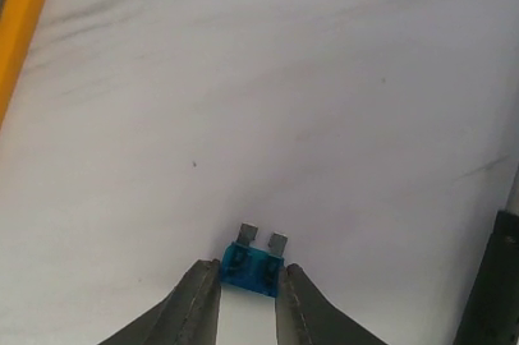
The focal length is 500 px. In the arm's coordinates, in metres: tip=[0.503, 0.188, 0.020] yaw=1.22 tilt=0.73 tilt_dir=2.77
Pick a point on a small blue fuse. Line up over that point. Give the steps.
Small blue fuse: at (248, 267)
Going straight down, the gripper lands at: (237, 273)
Error right in the picture ≈ 0.003 m
Error up in the picture ≈ 0.001 m
Picture right, in the arm's axes = (cos(yaw), sin(yaw)) = (cos(1.22), sin(1.22)) = (0.344, 0.939)
Picture up, in the arm's axes = (-sin(yaw), cos(yaw)) = (-0.939, 0.344)
Move = error right × picture right + error up × picture up = 0.003 × (0.344, 0.939) + 0.001 × (-0.939, 0.344) = (0.000, 0.003) m
Goal = tip + move = (0.503, 0.188) + (0.000, 0.003) = (0.503, 0.191) m
Distance to move = √(0.000² + 0.003²) = 0.003 m
Already lined up (within 0.02 m)? 0.003 < 0.02, so yes
